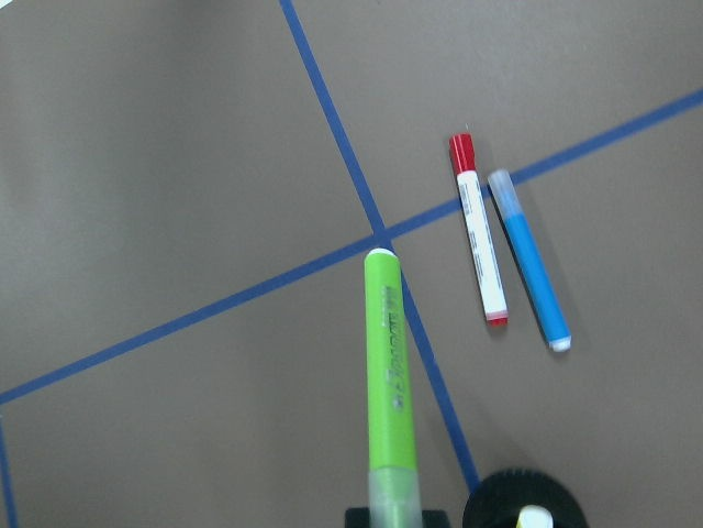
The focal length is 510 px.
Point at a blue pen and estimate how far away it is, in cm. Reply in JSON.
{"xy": [550, 316], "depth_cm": 35.2}
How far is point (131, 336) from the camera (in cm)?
44.9
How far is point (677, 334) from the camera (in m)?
0.342
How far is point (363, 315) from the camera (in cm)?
39.8
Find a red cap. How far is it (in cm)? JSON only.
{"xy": [459, 143], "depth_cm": 38.4}
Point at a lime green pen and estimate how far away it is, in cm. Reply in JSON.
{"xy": [393, 488], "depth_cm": 15.2}
